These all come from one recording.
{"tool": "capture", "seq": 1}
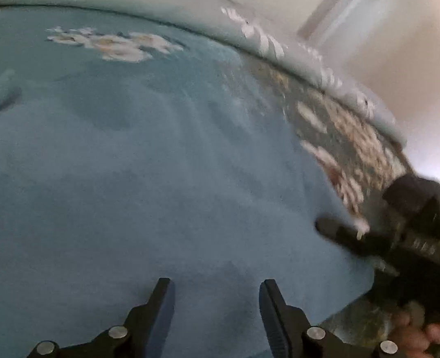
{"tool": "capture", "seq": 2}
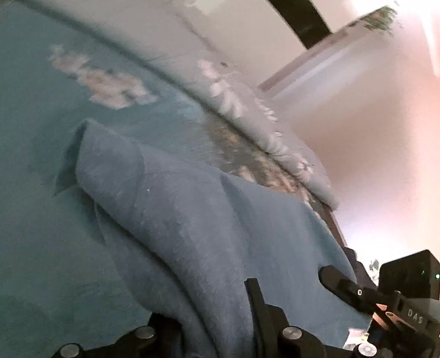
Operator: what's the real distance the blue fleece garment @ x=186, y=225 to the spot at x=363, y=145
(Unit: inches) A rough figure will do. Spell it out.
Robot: One hundred six inches
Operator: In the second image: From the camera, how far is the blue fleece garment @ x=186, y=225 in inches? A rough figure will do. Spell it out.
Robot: Four inches
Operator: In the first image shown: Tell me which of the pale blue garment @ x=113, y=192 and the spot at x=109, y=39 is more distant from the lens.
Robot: The spot at x=109, y=39
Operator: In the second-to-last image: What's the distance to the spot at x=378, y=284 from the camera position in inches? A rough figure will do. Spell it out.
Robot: Nine inches
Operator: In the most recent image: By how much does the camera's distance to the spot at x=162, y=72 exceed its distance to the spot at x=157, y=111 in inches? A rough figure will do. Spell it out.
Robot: Four inches
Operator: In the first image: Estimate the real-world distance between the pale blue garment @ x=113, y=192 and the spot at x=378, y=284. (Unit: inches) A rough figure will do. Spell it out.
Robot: Eleven inches
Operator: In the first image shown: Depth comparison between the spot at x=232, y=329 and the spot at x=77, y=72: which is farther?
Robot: The spot at x=77, y=72
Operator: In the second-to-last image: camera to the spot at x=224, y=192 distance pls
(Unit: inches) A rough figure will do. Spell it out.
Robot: Nine inches
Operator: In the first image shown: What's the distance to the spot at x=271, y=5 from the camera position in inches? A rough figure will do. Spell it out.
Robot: Sixty inches
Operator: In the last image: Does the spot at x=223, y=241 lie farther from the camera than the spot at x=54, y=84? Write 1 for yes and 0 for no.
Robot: 0
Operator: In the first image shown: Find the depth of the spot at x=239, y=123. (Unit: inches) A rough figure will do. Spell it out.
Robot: Twelve inches
